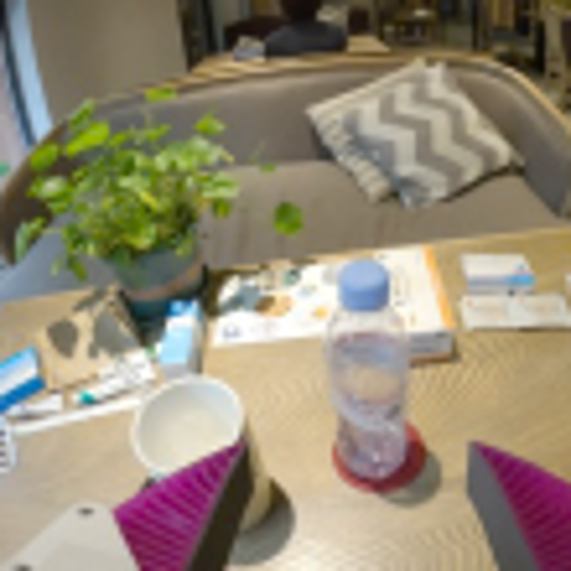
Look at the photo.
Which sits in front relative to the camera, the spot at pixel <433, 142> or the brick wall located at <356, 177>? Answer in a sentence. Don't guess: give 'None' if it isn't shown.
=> None
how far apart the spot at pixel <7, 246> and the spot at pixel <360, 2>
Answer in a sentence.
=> A string stretched from the spot at pixel <7, 246> to the spot at pixel <360, 2> would measure 165.5 inches.
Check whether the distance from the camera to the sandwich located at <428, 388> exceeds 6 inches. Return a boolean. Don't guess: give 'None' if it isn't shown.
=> None
